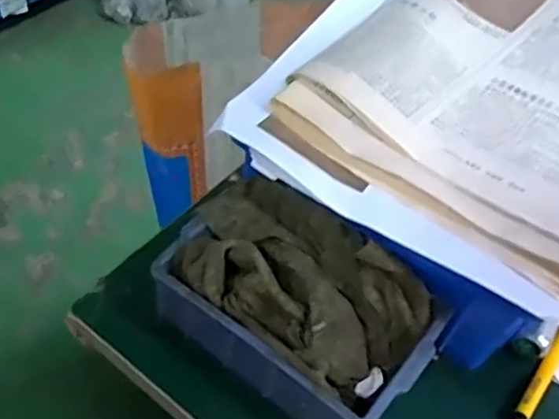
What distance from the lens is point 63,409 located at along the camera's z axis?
44.27 inches

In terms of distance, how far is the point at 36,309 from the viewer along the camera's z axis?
1.230 m

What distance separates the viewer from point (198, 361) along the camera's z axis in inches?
14.42

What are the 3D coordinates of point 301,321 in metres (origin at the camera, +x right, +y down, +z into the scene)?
(0.012, 0.062, 0.341)

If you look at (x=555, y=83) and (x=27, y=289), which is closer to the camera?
(x=555, y=83)

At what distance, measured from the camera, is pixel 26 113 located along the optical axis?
1424 millimetres

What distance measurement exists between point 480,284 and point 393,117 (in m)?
0.110

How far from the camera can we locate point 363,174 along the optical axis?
1.155 feet

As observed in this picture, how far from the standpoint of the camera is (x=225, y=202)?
380 mm

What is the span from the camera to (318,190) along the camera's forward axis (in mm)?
343

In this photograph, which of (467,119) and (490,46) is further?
(490,46)

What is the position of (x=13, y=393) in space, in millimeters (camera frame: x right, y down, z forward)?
(-516, 357, 1137)

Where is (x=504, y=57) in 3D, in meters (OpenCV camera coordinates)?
(0.141, -0.095, 0.412)

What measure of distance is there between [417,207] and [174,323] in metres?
0.157

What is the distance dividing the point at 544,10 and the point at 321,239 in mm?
225

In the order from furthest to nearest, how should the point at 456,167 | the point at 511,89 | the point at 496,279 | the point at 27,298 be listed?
the point at 27,298 > the point at 511,89 > the point at 456,167 > the point at 496,279

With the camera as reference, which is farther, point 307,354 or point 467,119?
point 467,119

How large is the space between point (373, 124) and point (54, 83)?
128.3 cm

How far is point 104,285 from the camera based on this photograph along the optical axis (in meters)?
0.390

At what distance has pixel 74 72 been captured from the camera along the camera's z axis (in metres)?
1.497

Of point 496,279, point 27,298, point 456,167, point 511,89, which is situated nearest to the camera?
point 496,279

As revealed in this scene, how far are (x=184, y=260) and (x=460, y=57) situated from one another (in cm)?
21.7

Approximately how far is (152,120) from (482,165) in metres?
0.500
